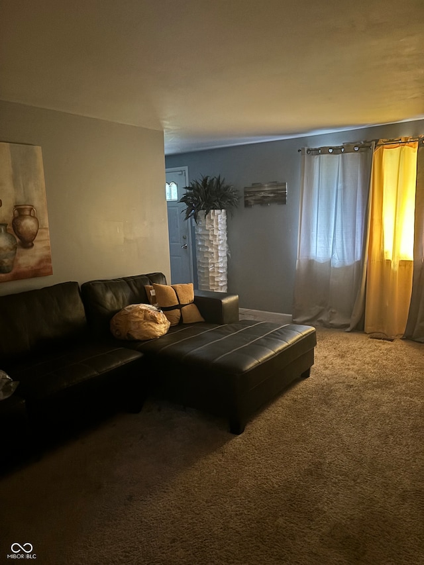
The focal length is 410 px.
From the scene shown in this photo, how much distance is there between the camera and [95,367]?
2629 mm

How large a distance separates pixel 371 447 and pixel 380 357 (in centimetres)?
159

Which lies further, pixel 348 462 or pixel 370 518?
pixel 348 462

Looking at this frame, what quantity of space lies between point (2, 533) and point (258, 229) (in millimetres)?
4303

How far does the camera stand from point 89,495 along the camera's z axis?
208cm

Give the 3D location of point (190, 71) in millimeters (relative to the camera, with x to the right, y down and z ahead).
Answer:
(-126, -1238, 2385)

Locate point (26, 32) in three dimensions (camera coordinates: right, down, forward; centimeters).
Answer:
(-84, -114, 184)

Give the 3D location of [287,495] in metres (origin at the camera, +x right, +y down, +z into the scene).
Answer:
(0.38, 1.07, 2.05)

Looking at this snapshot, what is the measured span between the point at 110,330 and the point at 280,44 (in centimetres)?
233

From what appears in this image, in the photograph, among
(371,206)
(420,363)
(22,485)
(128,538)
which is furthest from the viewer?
(371,206)

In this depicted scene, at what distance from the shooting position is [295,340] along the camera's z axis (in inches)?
124

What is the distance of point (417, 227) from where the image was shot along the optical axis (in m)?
4.13

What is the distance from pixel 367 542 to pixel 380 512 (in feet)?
0.71

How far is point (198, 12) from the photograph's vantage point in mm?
1686

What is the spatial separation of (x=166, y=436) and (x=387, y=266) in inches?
119

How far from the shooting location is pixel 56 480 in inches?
87.0

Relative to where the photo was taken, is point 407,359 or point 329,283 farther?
point 329,283

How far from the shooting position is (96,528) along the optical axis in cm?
187

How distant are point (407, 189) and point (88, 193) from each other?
10.3 ft

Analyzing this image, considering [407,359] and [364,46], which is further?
[407,359]

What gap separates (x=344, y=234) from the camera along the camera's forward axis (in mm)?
4602

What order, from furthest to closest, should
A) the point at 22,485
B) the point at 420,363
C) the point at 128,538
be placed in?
the point at 420,363, the point at 22,485, the point at 128,538

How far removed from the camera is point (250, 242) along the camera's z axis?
549 cm
